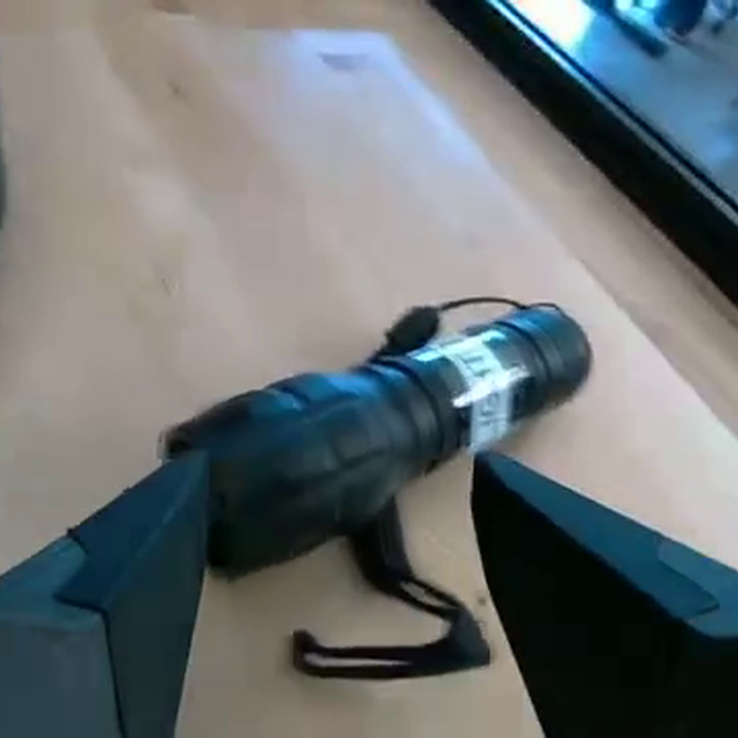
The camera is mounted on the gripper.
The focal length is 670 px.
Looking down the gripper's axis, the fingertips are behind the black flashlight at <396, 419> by 4 cm.
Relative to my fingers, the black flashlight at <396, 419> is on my right.
